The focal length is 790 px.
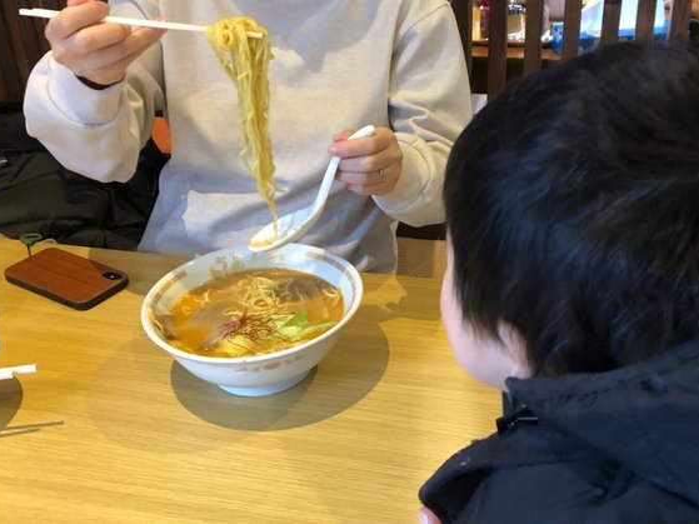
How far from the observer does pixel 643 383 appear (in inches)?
20.2

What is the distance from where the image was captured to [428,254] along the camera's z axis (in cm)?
203

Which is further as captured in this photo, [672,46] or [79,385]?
[79,385]

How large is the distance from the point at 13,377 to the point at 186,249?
17.4 inches

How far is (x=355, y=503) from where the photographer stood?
0.83m

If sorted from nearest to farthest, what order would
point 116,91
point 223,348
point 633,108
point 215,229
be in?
point 633,108 → point 223,348 → point 116,91 → point 215,229

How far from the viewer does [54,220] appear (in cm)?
183

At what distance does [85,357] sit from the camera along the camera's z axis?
110 cm

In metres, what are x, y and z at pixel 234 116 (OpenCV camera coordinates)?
(-0.20, -0.26, 1.41)

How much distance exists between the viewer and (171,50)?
55.6 inches

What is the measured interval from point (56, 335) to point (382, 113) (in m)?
0.65

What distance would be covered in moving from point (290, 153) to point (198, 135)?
169 millimetres

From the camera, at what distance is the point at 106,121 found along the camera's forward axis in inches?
49.2

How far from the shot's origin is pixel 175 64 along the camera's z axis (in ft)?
4.65

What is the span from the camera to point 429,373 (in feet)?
3.38

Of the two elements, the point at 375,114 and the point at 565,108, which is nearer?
the point at 565,108

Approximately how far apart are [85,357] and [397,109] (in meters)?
0.67

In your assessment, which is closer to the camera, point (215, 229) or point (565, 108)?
point (565, 108)

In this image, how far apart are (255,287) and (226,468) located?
0.32 metres

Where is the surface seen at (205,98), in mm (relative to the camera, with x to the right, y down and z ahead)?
(-254, -291, 1421)

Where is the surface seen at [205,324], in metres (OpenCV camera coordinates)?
(-0.19, 0.08, 1.07)

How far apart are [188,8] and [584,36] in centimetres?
158

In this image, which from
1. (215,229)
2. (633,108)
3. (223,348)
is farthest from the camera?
(215,229)
